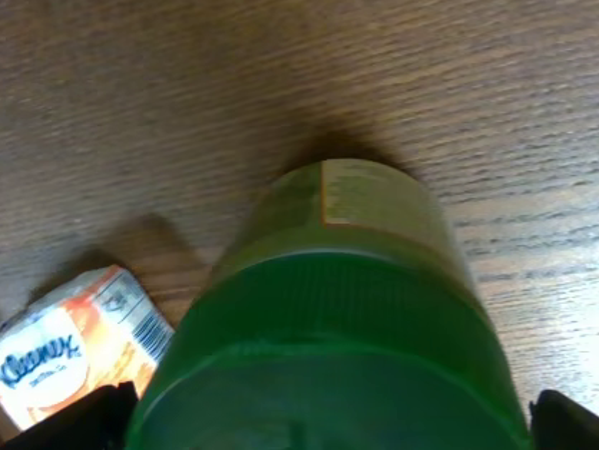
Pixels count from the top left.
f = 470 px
Determine the lateral and vertical displacement of the end effector required to align it with the green lid at (341, 318) in the gripper's frame. Reply in plain English.
Roughly 3 mm right and 32 mm up.
How far away does the green lid at (341, 318) sit from the point where this was shot? Reply in plain English.
The depth is 70 mm.
